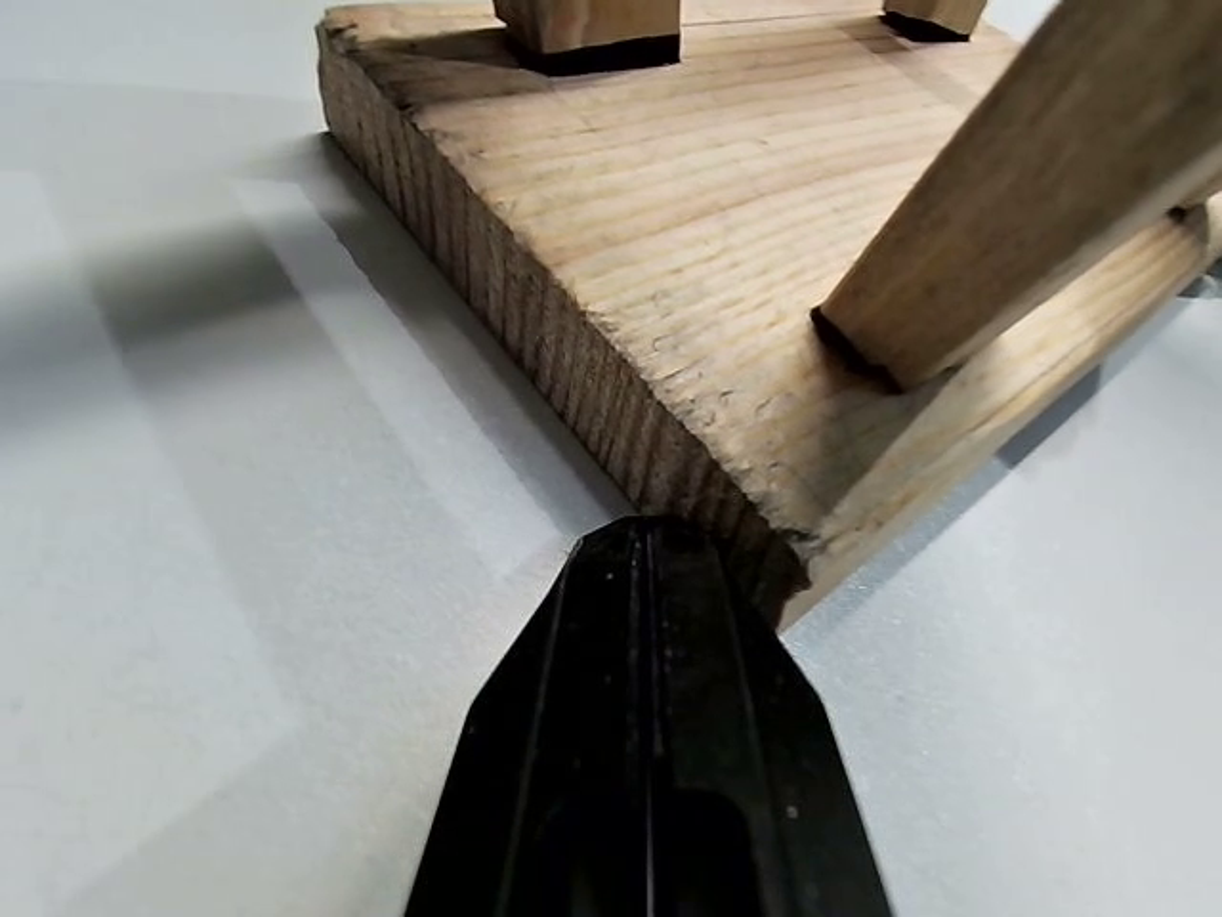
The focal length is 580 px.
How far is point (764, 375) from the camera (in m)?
0.089
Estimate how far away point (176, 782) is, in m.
0.072
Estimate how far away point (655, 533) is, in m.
0.085
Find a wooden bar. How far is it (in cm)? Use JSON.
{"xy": [936, 281], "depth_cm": 8.4}
